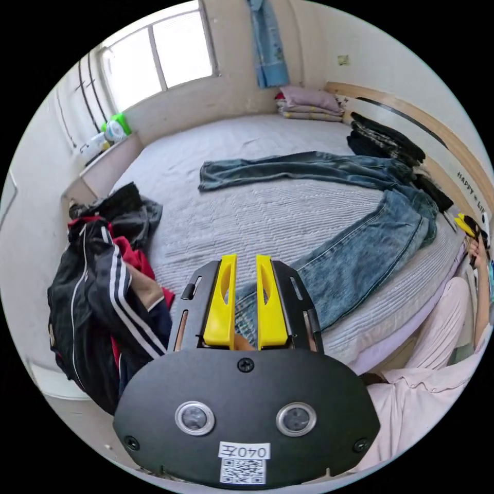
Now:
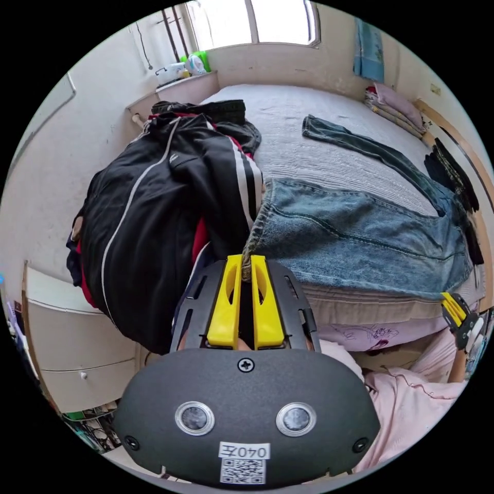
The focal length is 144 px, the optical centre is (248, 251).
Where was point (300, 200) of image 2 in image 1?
hidden
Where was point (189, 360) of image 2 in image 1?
on the gripper
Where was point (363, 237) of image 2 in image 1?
hidden
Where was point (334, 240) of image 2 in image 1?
hidden
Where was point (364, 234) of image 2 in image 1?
hidden
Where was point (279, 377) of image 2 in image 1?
on the gripper
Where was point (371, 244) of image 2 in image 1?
hidden
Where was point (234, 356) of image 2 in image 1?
on the gripper
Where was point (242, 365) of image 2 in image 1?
on the gripper
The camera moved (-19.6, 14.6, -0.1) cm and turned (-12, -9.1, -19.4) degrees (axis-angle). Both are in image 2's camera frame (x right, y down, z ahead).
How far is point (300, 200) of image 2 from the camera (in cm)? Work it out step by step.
In image 1: hidden, so can't triangulate
Depth: about 29.9 cm
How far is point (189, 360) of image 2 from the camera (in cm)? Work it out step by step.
In image 1: it moves with the camera, so can't triangulate
Depth: about 4.6 cm
